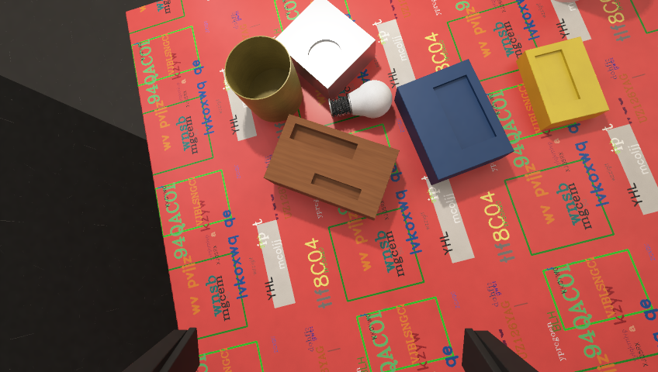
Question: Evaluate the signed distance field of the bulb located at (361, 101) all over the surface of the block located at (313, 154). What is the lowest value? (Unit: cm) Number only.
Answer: 1.8

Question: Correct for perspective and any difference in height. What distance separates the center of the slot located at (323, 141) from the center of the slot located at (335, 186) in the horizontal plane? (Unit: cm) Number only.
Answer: 5.5

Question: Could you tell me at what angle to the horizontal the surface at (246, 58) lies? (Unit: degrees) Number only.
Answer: 89

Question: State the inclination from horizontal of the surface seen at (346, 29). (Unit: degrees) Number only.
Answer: 0

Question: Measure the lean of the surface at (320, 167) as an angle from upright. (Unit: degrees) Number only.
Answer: 90

